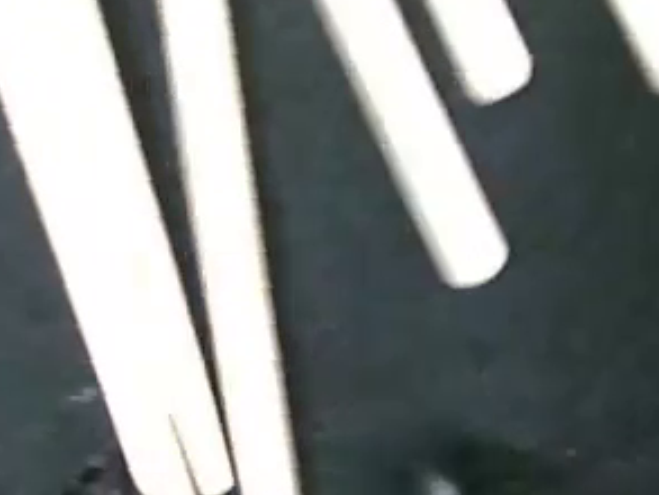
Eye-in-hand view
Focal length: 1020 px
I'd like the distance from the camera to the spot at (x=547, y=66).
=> around 10.7 centimeters
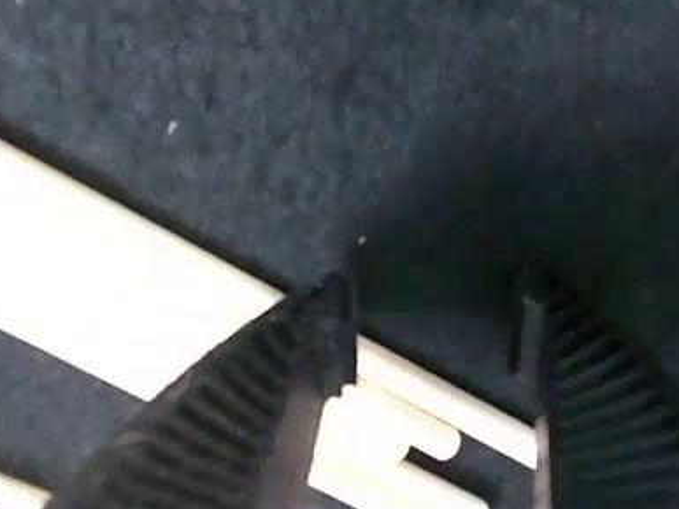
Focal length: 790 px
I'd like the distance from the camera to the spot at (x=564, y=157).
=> around 11.0 centimeters
